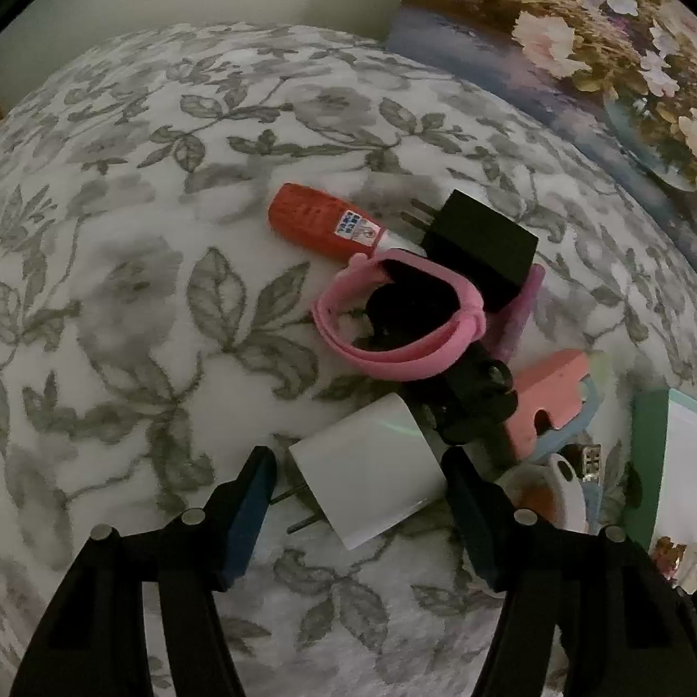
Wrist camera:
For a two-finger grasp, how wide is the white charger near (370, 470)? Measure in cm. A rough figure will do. ~4 cm
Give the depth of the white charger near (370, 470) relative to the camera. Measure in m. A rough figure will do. ~0.10 m
